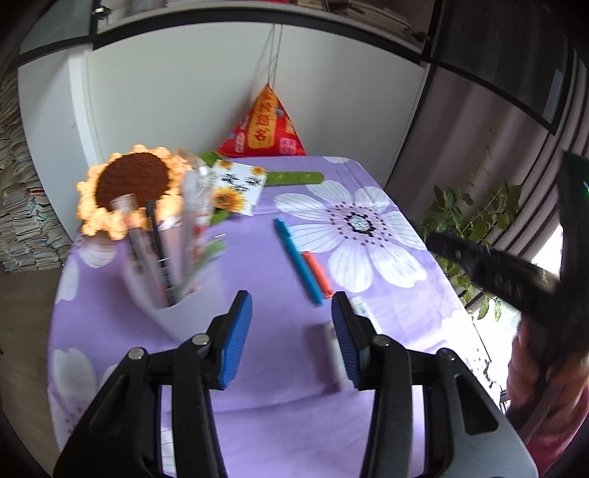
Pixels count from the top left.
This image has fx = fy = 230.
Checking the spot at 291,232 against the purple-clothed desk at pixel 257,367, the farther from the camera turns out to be the spot at 291,232.
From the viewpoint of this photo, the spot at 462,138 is 55.7 cm away.
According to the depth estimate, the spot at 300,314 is 23.9 cm from the camera.
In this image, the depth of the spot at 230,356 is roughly 7.6 cm.
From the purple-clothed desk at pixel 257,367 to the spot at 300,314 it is 7.6 cm.
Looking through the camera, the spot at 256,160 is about 43.0 cm away.
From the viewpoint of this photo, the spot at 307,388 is 18.4 cm away.
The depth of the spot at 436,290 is 28.5 cm.
